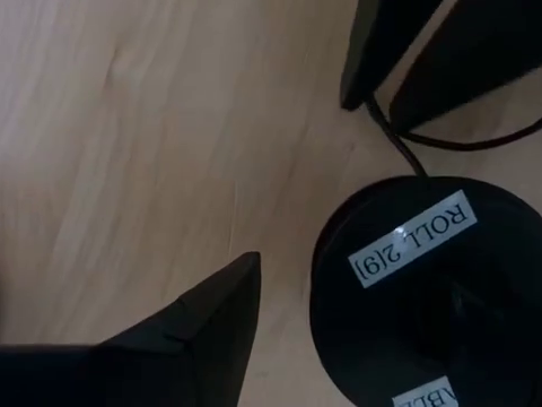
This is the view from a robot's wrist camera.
The black spool at x=440, y=287, left of the hand or right of it? Tell me briefly. Right for the black spool at x=440, y=287.
